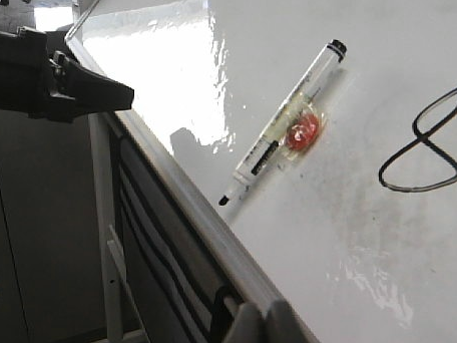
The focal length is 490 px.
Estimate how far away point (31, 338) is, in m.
1.207
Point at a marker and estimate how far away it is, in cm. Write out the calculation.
Position in the image: (314, 80)
Endpoints: (223, 204), (341, 43)
Size in pixels = √((341 - 223)² + (204 - 43)²) = 200 px
Actual size ≈ 14.3 cm
Distance from the camera = focal length × actual size / size in pixels = 490 × 14.3 / 200 = 35.0 cm
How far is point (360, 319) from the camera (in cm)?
26.2
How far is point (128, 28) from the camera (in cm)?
70.2
